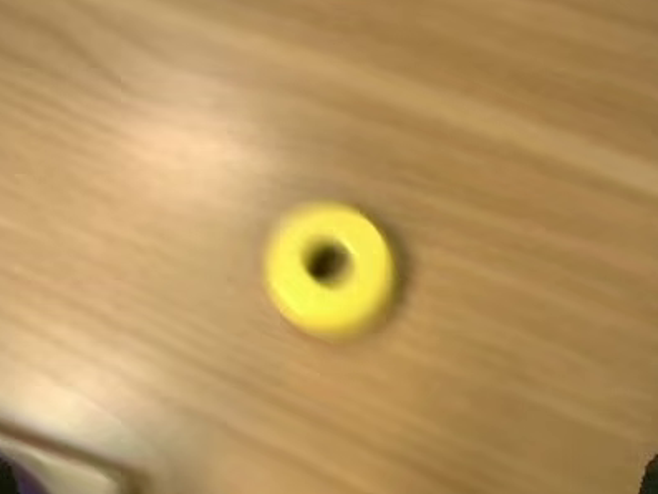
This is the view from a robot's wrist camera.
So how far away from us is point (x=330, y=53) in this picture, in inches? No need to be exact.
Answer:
Looks like 11 in.
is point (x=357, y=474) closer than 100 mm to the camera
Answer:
No.
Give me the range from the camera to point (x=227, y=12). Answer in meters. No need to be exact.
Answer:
0.28 m or so.
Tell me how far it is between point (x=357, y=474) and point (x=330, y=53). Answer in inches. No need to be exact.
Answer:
That's roughly 7 in.
